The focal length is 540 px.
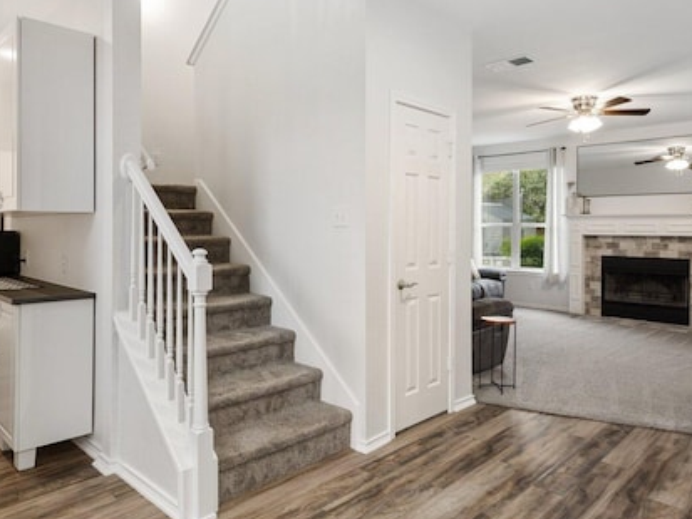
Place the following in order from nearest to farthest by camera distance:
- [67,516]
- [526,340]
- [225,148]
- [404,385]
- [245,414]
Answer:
1. [67,516]
2. [245,414]
3. [404,385]
4. [225,148]
5. [526,340]

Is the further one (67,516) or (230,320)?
(230,320)

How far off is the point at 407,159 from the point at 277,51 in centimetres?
115

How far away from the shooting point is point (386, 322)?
3164mm

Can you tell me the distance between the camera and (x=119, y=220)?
274cm

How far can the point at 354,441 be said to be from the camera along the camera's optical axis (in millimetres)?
3069

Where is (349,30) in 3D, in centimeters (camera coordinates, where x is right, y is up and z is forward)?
(2, 130, 299)

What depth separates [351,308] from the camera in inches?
121

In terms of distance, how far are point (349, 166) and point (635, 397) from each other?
2.84 metres

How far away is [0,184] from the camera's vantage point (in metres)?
2.87

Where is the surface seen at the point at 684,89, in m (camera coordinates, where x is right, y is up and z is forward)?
(3.46, 1.75, 5.57)

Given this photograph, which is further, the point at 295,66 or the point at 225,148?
the point at 225,148

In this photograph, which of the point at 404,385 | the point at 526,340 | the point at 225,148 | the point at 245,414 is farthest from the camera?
the point at 526,340

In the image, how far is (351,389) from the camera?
10.2ft

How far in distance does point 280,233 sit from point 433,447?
1589 millimetres

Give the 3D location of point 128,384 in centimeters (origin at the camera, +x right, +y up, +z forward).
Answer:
(-107, -61, 263)

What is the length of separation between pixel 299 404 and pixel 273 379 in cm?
24

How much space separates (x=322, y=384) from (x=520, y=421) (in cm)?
136

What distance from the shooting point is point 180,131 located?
4.41 m

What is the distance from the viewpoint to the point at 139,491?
2550 millimetres

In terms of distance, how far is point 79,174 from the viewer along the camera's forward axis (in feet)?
9.22

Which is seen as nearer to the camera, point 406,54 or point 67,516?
point 67,516

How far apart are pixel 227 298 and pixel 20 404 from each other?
1.27 m
